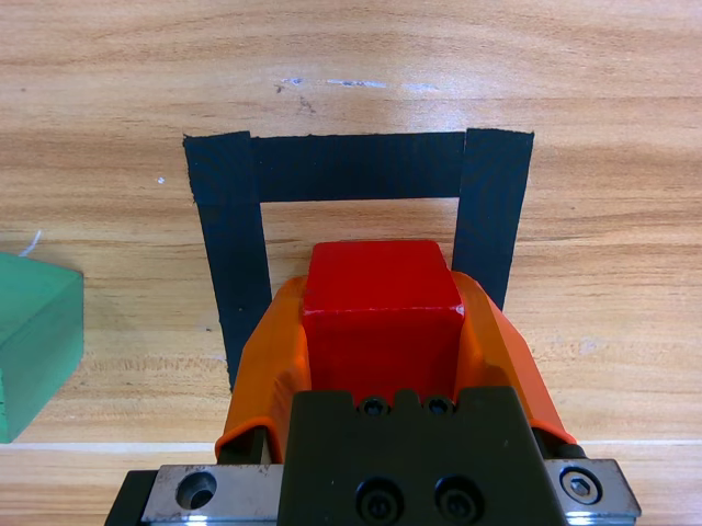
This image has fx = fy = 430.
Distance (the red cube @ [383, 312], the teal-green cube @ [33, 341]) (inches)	4.1
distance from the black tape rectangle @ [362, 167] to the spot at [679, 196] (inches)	3.9
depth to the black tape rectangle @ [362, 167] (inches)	5.1
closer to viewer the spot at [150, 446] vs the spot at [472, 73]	spot at [472, 73]
